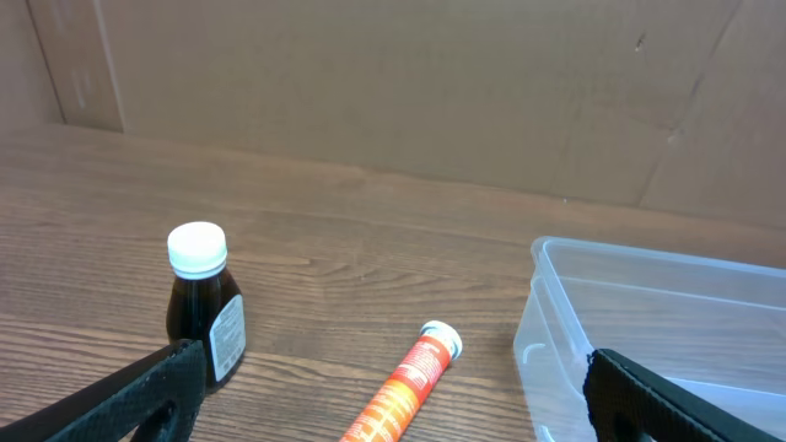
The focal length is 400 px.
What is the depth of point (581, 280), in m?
0.30
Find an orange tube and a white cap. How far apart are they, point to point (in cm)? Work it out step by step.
Orange tube: pixel (381, 424), depth ~ 22.6 cm
White cap: pixel (198, 241), depth ~ 21.6 cm
Offset across the image ~ 14.4 cm
Depth offset = 22.6 - 21.6 = 1.0 cm
Total distance = sqrt(offset across the image**2 + depth offset**2) = sqrt(14.4**2 + 1.0**2) = 14.4 cm
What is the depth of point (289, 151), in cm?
61.2
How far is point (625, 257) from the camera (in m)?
0.29
